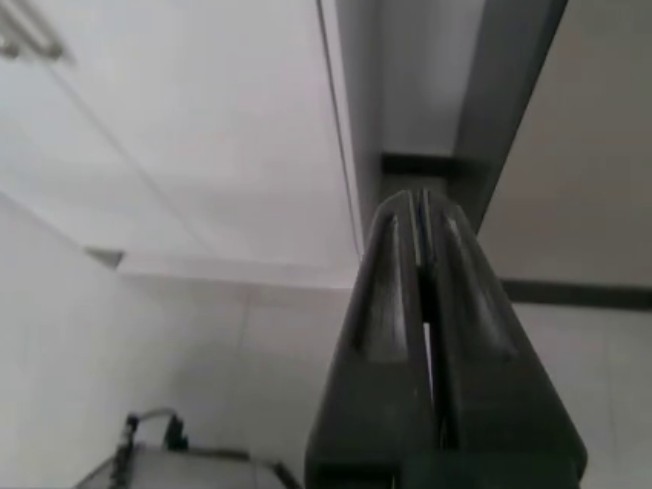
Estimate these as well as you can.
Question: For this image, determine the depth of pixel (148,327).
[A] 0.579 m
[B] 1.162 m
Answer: B

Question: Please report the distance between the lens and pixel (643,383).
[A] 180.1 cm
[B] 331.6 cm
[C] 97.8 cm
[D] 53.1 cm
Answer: C

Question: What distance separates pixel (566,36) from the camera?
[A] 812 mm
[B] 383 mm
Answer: B

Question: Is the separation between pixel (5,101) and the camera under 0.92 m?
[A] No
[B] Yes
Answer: B

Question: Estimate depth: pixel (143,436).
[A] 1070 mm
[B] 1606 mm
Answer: A

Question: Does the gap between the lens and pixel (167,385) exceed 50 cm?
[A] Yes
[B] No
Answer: A

